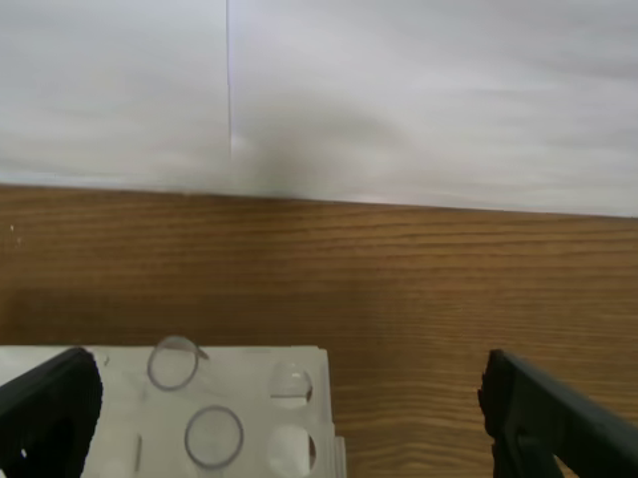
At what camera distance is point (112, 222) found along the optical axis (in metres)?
0.299

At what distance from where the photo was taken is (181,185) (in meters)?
0.317

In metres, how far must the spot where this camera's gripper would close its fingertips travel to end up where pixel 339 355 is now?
0.183

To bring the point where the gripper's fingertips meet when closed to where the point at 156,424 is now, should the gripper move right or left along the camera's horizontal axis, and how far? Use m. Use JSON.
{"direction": "left", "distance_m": 0.056}

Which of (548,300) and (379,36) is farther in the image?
(548,300)

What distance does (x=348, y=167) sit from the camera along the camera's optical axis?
1.019ft

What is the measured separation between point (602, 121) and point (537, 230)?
3.83 inches

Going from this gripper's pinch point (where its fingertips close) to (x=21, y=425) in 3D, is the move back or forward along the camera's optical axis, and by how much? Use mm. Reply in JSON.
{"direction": "back", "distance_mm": 30}

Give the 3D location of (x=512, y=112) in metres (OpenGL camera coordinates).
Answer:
(0.118, 0.078, -0.273)

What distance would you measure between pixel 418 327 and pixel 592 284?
0.144 meters

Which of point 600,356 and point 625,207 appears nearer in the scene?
point 600,356

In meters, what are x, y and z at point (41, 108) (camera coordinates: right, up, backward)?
(-0.168, 0.080, -0.252)

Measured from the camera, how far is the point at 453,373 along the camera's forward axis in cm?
27.9

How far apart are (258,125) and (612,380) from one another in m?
0.283

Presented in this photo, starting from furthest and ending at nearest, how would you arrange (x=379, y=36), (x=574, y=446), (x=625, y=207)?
1. (x=625, y=207)
2. (x=379, y=36)
3. (x=574, y=446)

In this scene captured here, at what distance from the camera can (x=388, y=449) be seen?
9.80 inches

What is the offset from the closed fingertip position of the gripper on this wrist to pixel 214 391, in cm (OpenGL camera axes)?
(-3.5, -3.0, -7.0)

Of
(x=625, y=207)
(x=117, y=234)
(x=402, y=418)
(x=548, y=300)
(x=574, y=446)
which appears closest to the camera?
(x=574, y=446)

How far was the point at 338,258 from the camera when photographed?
0.312m

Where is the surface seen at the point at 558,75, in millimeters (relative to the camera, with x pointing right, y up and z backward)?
(134, 92, -251)

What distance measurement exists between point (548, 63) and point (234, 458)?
252 millimetres

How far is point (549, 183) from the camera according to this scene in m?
0.332

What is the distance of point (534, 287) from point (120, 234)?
0.979 ft

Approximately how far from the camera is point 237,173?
12.25 inches

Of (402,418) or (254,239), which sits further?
(254,239)

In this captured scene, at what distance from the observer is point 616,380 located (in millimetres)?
293

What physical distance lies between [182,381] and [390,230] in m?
0.206
